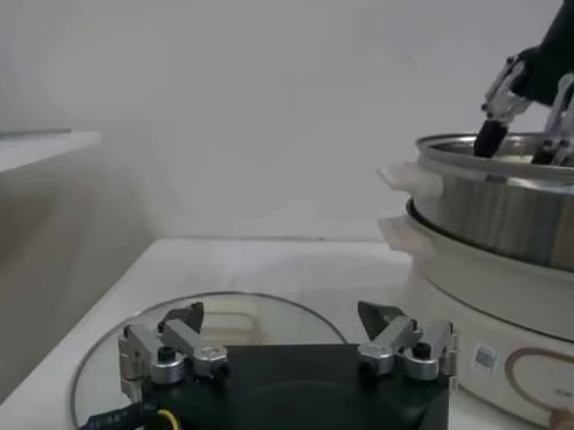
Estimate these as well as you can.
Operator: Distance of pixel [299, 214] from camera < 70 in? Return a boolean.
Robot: true
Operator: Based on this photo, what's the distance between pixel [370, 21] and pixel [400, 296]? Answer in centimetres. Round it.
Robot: 43 cm or so.
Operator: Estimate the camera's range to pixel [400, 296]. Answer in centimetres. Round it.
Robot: Its depth is about 54 cm.
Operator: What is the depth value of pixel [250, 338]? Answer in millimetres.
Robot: Around 383 mm.
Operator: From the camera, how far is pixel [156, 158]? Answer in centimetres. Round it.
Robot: About 70 cm.
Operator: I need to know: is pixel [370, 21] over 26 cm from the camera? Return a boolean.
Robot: true
